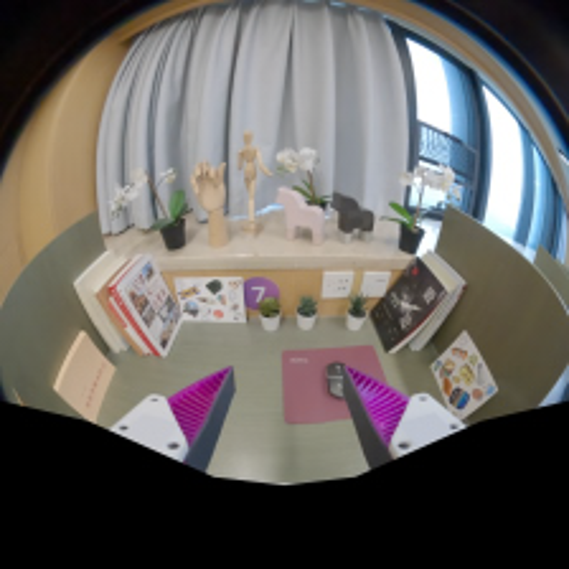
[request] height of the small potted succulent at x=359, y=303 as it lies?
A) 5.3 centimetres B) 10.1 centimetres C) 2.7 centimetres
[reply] B) 10.1 centimetres
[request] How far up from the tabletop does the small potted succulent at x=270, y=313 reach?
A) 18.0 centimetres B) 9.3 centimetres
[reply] B) 9.3 centimetres
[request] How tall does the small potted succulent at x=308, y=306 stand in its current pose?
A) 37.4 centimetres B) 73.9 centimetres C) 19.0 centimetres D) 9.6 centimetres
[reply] D) 9.6 centimetres
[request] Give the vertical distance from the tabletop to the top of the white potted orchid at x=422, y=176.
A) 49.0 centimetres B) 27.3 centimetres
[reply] A) 49.0 centimetres
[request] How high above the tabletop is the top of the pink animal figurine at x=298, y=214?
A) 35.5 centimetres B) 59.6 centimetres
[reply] A) 35.5 centimetres
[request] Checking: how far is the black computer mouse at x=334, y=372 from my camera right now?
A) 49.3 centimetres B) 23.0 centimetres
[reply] A) 49.3 centimetres
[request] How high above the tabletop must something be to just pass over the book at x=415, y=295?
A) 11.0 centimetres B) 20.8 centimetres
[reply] B) 20.8 centimetres
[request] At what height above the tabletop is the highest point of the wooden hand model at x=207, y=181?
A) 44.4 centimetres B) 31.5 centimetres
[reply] A) 44.4 centimetres
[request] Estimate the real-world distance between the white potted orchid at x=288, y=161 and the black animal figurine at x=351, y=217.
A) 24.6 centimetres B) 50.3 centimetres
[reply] A) 24.6 centimetres
